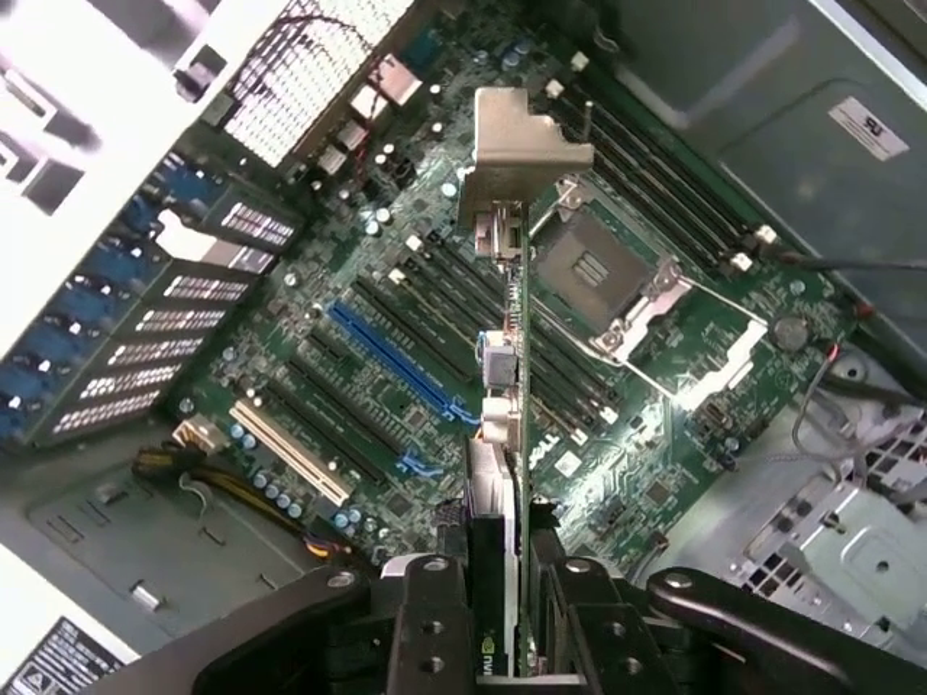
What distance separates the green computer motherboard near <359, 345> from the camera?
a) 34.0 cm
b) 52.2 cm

a)

